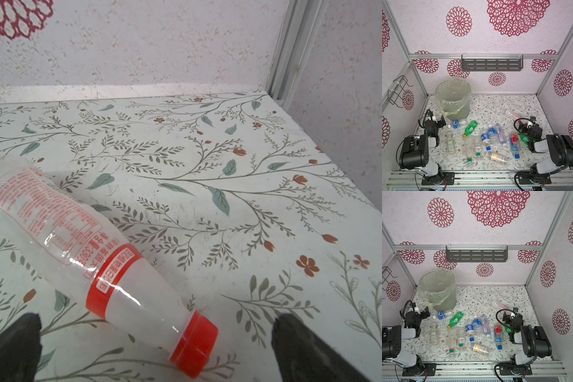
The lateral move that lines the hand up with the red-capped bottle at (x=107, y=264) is 3.3 centimeters left.
